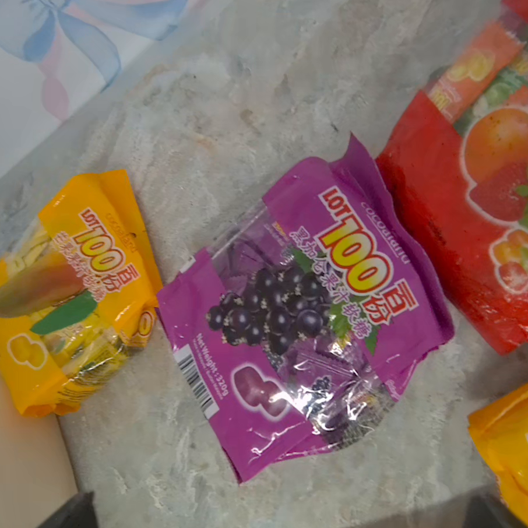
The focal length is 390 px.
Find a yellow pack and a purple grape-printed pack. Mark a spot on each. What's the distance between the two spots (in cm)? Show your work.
Yellow pack: pixel (65, 301), depth ≈ 32.5 cm
Purple grape-printed pack: pixel (306, 317), depth ≈ 23.7 cm
Difference in the image plane ≈ 19.6 cm
Depth difference = 32.5 - 23.7 = 8.8 cm
Distance = √(difference in the image plane² + depth difference²) = √(19.6² + 8.8²) = 21.5 cm
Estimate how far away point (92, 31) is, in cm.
37.3
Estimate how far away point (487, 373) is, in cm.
24.7
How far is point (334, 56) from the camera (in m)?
0.31
